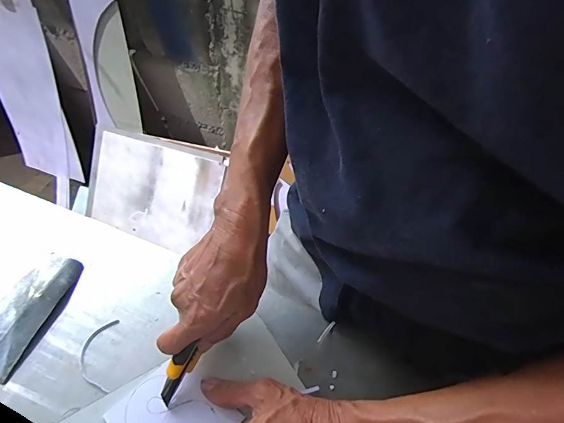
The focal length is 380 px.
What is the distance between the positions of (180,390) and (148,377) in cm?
3.4

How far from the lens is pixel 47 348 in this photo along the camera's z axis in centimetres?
37.8

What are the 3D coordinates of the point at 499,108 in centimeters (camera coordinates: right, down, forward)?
(9.7, -4.6, 17.1)

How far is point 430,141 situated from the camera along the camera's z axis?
0.22 meters

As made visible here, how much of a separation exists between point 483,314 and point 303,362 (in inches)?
7.70

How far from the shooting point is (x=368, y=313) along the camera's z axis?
1.151ft

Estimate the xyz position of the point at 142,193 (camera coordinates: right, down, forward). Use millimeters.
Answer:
(-462, -59, 1254)

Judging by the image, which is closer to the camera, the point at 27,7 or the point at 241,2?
the point at 241,2

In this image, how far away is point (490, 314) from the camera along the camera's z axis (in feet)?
0.78

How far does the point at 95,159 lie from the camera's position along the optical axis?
50.57 inches

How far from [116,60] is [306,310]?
102.8cm

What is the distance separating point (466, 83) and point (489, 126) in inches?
0.91

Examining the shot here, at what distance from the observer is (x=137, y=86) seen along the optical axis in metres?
1.19

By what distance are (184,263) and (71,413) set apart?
169 mm

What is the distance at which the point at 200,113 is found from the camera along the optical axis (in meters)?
1.23

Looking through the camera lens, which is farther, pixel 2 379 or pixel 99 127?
pixel 99 127

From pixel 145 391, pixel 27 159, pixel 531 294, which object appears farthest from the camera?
pixel 27 159

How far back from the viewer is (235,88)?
1076mm

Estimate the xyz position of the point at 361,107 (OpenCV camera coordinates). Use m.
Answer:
(0.052, -0.069, 0.250)

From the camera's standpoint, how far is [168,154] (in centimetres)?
121.4

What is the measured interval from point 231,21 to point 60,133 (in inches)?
32.05

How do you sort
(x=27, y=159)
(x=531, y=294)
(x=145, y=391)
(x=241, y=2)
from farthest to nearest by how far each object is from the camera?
(x=27, y=159) → (x=241, y=2) → (x=145, y=391) → (x=531, y=294)

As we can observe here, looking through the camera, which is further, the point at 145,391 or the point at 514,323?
the point at 145,391
